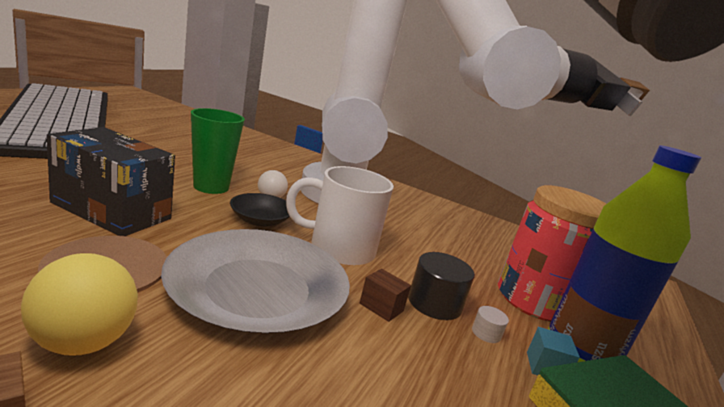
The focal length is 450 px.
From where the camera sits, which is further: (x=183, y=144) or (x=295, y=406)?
(x=183, y=144)

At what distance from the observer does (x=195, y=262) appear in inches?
16.34

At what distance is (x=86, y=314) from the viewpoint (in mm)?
276

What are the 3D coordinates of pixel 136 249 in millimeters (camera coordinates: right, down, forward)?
(-215, 44, 427)

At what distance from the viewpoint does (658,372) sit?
1.417ft

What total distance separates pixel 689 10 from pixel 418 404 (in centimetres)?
28.5

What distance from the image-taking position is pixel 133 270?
39.6 cm

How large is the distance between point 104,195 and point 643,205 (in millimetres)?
485

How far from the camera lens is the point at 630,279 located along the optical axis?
0.366m

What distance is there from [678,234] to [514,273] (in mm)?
163

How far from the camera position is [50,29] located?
1.638 m

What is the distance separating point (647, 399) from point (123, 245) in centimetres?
46.8

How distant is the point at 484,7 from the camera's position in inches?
19.77

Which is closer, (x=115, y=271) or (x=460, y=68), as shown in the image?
(x=115, y=271)

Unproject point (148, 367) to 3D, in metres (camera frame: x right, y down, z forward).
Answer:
(-0.147, 0.112, 0.308)

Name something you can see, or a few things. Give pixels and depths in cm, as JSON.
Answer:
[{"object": "jar", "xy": [548, 249], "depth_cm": 44.7}, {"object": "cylinder", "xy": [490, 324], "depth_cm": 41.2}, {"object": "bowl", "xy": [259, 208], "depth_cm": 56.7}, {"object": "ball", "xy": [272, 183], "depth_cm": 58.8}]

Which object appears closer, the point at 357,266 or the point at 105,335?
the point at 105,335

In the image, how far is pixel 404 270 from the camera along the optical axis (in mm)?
509
